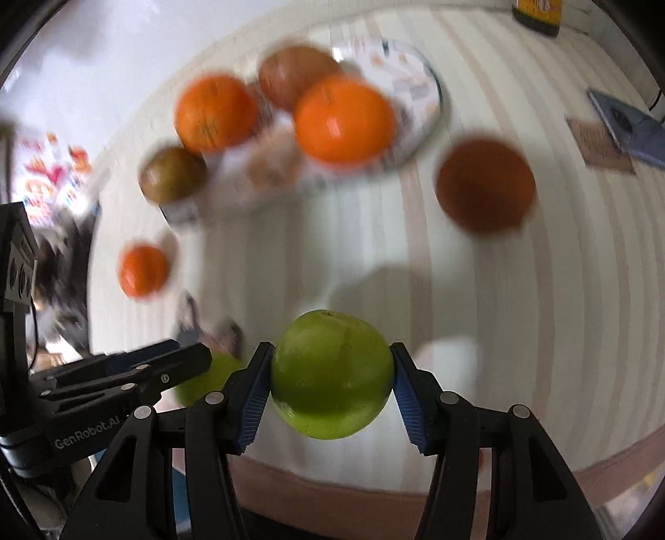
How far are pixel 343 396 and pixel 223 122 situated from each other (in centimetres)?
19.5

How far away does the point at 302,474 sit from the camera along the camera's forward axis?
0.520ft

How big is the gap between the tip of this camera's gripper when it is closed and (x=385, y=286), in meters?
0.05

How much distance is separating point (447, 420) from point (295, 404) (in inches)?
2.13

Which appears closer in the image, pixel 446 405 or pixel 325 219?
pixel 446 405

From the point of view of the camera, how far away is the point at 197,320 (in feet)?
0.70

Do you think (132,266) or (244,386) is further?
(132,266)

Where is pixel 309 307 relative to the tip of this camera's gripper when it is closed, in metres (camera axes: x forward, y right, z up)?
(0.041, -0.016, 0.020)

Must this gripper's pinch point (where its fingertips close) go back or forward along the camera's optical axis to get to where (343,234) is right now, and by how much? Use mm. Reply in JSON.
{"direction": "forward", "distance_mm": 37}

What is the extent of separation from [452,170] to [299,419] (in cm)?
12.8

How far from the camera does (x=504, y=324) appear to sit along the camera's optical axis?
0.403ft

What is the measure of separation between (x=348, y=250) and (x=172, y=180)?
160 mm

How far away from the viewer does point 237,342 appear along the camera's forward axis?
0.19 meters

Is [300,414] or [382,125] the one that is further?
[382,125]

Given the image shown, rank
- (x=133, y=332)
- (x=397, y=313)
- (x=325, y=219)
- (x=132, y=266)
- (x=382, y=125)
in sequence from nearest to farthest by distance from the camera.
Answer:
(x=382, y=125)
(x=397, y=313)
(x=325, y=219)
(x=132, y=266)
(x=133, y=332)

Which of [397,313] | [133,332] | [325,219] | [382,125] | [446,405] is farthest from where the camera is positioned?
[133,332]

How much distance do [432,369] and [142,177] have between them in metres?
0.28

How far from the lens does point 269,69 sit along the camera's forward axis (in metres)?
0.13

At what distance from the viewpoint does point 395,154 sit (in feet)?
0.43

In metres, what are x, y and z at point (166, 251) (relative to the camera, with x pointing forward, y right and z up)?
(0.245, -0.186, 0.034)

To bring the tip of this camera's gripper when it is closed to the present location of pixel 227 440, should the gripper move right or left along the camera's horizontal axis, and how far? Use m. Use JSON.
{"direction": "left", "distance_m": 0.030}

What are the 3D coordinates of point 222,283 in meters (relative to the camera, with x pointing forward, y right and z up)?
(0.203, -0.092, -0.001)

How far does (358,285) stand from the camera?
159 mm

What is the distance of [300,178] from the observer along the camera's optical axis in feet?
0.56

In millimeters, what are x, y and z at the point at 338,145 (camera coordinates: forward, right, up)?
(124, 4, 73)

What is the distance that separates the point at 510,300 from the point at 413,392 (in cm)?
9.2

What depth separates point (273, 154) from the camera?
0.19 meters
